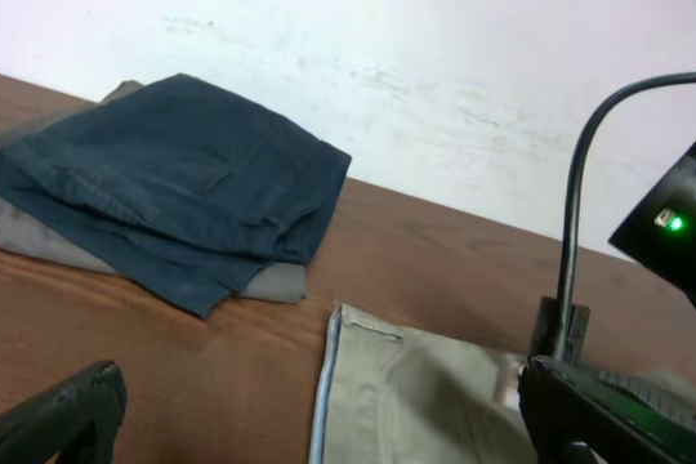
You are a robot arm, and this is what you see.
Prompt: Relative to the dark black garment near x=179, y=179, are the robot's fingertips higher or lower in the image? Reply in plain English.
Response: In the image, the robot's fingertips appear lower than the dark black garment near x=179, y=179.

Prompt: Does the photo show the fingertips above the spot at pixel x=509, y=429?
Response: Yes.

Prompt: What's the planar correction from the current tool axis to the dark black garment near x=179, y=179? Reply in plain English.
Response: To center the dark black garment near x=179, y=179 on the tool axis, the gripper moves 13.6 cm left and 5.6 cm down.

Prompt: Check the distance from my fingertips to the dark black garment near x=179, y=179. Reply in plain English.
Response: The dark black garment near x=179, y=179 sits 33.9 cm from the gripper's fingertips.

